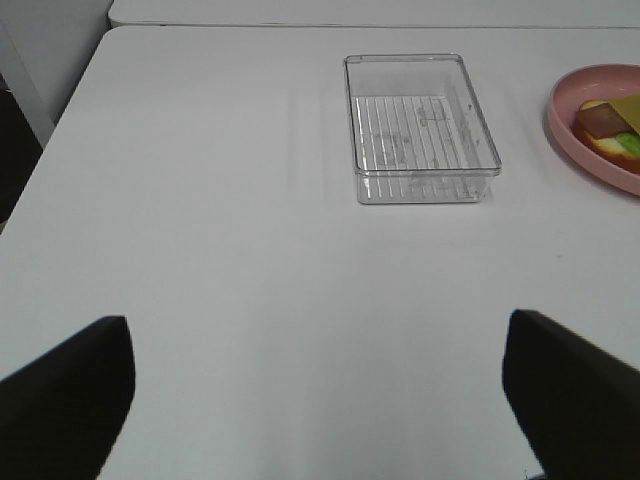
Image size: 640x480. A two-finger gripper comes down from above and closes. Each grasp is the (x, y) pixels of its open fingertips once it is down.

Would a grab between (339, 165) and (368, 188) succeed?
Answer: No

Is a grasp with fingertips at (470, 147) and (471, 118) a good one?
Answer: No

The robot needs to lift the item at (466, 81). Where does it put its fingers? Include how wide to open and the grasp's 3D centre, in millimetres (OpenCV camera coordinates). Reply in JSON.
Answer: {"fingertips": [[448, 133], [493, 131]], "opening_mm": 48, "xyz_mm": [160, -89, 517]}

